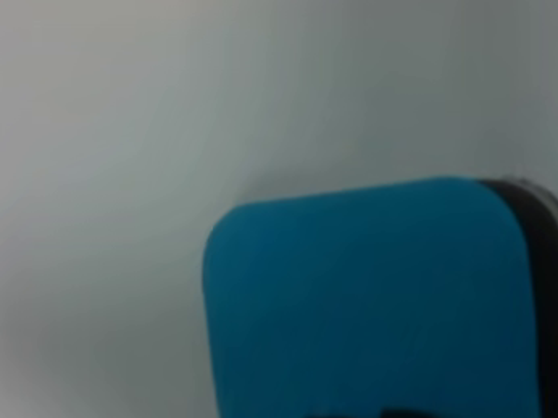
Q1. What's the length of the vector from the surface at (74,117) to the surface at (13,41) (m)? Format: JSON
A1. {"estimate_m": 0.020}

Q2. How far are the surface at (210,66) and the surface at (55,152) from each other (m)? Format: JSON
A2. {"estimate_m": 0.036}

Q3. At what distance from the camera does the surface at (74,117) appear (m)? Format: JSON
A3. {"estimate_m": 0.167}

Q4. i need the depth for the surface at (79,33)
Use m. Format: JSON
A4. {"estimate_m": 0.166}

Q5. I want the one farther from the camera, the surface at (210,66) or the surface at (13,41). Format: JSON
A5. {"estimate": "surface at (13,41)"}

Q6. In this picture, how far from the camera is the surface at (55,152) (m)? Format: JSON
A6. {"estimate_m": 0.169}

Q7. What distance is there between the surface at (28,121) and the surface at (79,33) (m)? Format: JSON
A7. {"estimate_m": 0.019}

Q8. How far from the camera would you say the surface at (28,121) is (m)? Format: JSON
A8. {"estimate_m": 0.173}

